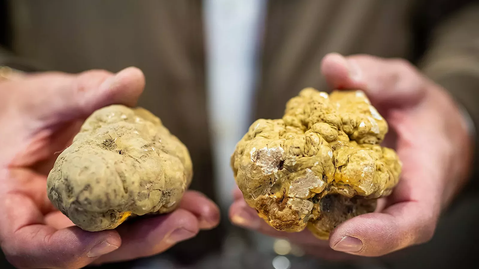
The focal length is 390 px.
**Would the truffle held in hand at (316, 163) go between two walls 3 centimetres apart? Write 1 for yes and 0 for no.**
0

